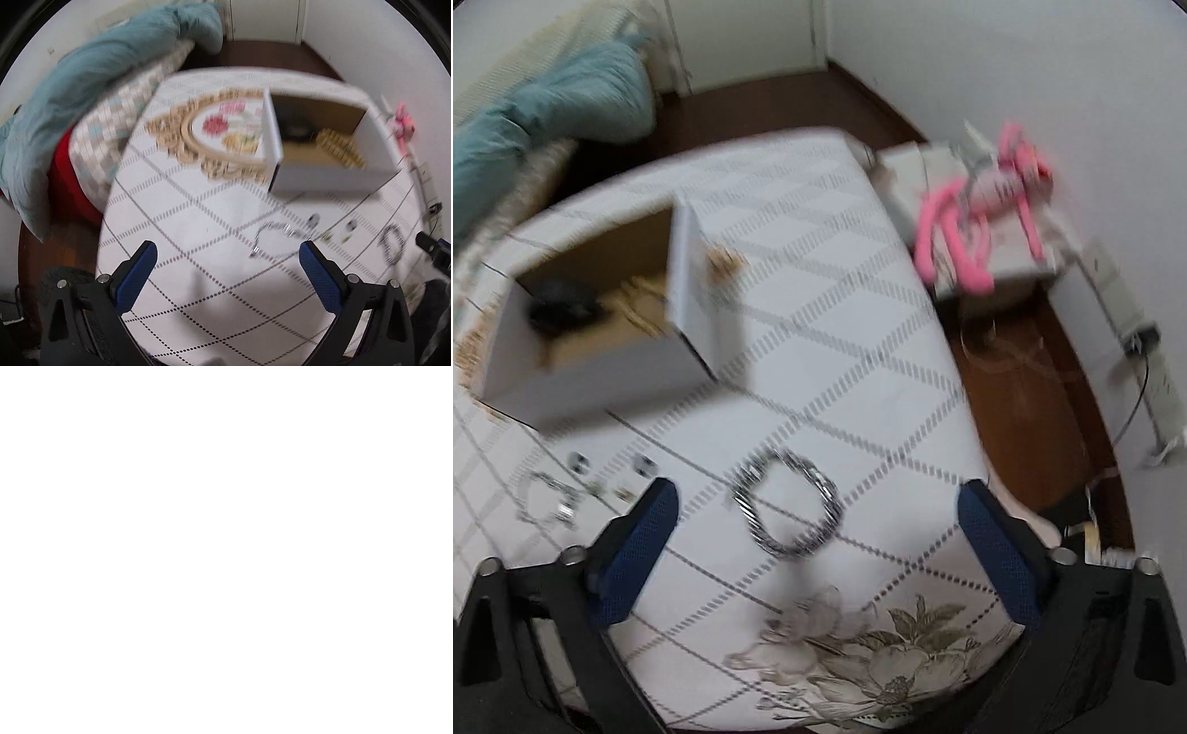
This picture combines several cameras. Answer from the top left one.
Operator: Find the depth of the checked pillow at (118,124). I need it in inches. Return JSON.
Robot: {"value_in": 11}
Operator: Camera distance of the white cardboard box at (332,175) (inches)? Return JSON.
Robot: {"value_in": 6}
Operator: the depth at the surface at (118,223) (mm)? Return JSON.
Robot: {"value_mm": 205}
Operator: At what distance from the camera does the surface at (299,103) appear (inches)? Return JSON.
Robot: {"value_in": 8}
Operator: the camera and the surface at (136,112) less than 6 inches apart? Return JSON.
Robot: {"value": false}
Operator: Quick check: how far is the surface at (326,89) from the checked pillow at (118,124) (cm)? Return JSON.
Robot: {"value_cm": 47}
